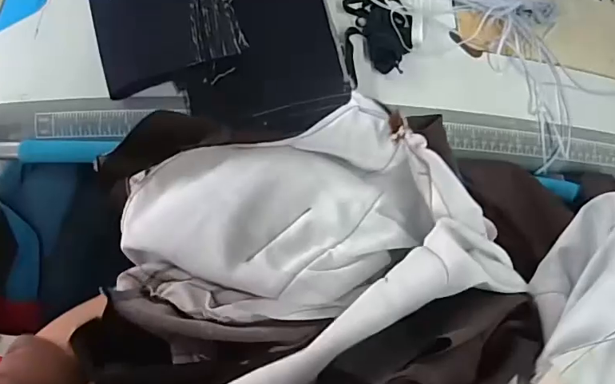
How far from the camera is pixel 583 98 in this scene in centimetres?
48.6

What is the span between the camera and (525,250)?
0.322m

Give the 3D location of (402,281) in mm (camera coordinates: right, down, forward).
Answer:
(48, 44, 243)

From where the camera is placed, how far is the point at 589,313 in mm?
220

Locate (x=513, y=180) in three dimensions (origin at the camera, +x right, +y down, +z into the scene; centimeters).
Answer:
(17.4, -1.3, 39.4)

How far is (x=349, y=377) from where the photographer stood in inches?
9.10

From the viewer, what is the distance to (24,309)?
1.584 ft

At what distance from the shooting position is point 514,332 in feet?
0.792

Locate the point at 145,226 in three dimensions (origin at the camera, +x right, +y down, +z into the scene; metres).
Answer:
(-0.107, 0.021, 0.313)

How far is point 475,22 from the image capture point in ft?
1.641

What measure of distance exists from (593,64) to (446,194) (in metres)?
0.373

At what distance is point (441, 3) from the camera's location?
0.499 m

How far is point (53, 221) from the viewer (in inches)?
20.69
